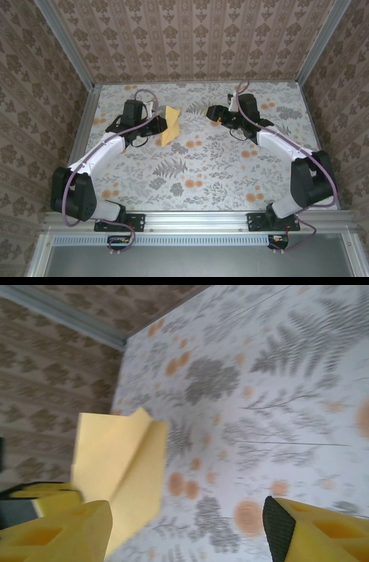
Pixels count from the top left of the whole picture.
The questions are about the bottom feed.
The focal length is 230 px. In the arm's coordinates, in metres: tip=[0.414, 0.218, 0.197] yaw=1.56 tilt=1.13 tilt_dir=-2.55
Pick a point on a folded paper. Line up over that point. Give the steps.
Folded paper: at (109, 458)
Spot straight below the gripper: (344, 511)
Offset right in the image: about -0.141 m
Offset up in the image: about 0.053 m
Image right, in the arm's axes = (cos(yaw), sin(yaw)) = (cos(1.56), sin(1.56)) = (0.011, 1.000)
Image up, in the arm's axes = (-sin(yaw), cos(yaw)) = (-1.000, 0.011)
Move = offset right * image right + offset up * image up = -0.141 * (0.011, 1.000) + 0.053 * (-1.000, 0.011) = (-0.055, -0.140) m
Goal = tip + move = (0.414, 0.218) + (-0.055, -0.140) = (0.359, 0.078) m
Distance to move = sqrt((-0.055)^2 + (-0.140)^2) = 0.150 m
Already lined up (within 0.02 m)? 0.150 >= 0.02, so no
